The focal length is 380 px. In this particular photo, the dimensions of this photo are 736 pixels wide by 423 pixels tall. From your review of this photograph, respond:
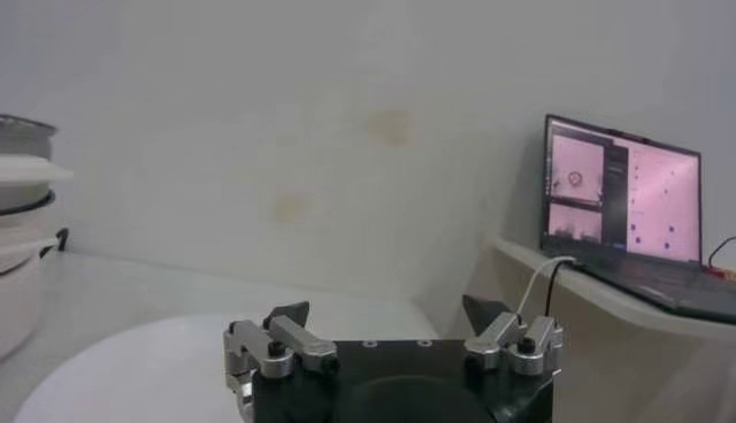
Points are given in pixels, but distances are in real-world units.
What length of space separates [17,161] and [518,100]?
73.0 centimetres

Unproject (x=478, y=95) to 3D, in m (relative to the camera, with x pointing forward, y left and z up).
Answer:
(0.710, -0.203, 0.230)

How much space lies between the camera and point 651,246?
70.3 centimetres

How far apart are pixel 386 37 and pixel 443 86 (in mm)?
134

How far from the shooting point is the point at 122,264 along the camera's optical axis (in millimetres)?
623

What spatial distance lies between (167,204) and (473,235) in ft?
1.847

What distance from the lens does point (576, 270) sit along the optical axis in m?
0.544

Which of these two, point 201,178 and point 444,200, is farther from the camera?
point 444,200

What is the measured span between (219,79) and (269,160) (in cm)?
15.4

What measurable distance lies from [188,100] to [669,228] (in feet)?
2.995

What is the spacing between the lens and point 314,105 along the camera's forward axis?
65.9 centimetres

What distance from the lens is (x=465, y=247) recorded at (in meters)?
0.753

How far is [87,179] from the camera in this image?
0.613 m

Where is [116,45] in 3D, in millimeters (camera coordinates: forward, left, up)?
(596, 404, 275)

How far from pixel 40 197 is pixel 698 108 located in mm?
1131

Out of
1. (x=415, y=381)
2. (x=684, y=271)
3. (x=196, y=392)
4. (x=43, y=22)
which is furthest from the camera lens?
(x=684, y=271)

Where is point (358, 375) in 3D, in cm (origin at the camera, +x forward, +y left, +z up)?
(14.4, 0.5, -6.0)

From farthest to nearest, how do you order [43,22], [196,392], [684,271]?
[684,271], [43,22], [196,392]

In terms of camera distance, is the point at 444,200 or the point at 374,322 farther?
the point at 444,200

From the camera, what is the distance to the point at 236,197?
0.659 meters

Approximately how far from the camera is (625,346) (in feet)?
2.585

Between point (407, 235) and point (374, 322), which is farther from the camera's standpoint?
point (407, 235)

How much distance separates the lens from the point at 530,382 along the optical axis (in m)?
0.144
